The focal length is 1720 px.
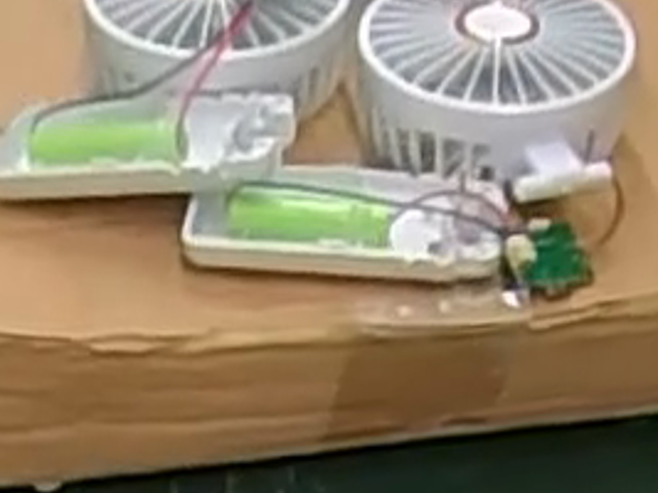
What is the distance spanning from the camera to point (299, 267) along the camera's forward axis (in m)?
0.504

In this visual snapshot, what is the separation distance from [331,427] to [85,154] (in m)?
0.133

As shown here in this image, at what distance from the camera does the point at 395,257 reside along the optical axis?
1.647ft

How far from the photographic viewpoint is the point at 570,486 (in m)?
0.459

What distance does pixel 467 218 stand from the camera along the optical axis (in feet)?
1.672

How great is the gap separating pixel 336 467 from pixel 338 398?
33 mm

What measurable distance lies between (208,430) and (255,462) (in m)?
0.020

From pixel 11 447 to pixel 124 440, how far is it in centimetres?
2.8

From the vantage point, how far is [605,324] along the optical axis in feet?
1.406

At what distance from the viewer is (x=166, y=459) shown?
444 millimetres

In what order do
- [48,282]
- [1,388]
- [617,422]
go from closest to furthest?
[1,388] < [617,422] < [48,282]

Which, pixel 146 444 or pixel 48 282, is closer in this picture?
pixel 146 444

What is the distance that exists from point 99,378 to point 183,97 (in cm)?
14.6

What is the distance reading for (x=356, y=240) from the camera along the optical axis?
0.503 m

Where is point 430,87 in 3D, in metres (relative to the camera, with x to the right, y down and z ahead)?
(0.031, -0.049, 0.523)

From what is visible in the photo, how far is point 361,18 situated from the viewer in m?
0.567

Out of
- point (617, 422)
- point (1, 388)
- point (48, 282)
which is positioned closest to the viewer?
point (1, 388)

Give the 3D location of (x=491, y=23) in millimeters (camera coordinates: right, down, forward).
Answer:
(52, -71, 546)

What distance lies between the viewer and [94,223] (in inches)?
20.59

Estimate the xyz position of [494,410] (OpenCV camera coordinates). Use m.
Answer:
(0.043, 0.043, 0.449)

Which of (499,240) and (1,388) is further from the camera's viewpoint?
(499,240)

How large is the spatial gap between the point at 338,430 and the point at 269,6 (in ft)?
0.536
